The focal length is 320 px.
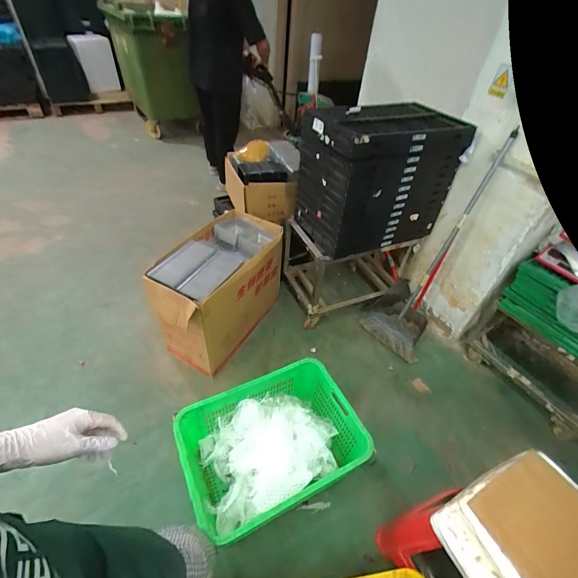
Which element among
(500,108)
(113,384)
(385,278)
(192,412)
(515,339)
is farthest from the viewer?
(385,278)

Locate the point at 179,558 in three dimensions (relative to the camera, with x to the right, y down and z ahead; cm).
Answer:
(-20.6, 50.7, 61.0)

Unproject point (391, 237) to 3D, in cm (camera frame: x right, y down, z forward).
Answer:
(48.8, -24.3, 154.0)

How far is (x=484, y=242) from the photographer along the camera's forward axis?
56.24 inches

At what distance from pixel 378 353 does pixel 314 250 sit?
0.614m

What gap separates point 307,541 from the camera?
1.082 meters

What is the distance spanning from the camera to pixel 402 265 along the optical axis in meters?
1.826

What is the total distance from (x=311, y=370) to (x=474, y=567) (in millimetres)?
711

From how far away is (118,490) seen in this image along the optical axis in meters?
1.151

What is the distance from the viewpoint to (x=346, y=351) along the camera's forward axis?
164.7cm

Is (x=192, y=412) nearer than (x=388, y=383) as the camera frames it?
Yes

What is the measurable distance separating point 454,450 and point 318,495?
0.582 m

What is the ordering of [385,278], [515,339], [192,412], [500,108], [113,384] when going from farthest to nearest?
[385,278]
[515,339]
[113,384]
[500,108]
[192,412]

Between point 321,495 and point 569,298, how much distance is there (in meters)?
1.134

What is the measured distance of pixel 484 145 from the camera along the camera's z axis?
1.313m

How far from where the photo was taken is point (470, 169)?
1.392 meters

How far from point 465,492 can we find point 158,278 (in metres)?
1.241

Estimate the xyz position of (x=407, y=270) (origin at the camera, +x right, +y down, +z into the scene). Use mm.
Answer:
(668, -102, 1825)

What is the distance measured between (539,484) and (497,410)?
2.551 ft

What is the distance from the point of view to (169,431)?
1328mm

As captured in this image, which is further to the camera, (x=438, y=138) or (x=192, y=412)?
(x=438, y=138)

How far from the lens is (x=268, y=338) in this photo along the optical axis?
5.649 feet
